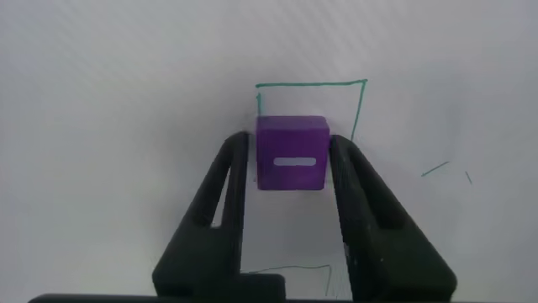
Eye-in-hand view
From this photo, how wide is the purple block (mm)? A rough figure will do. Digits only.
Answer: 29
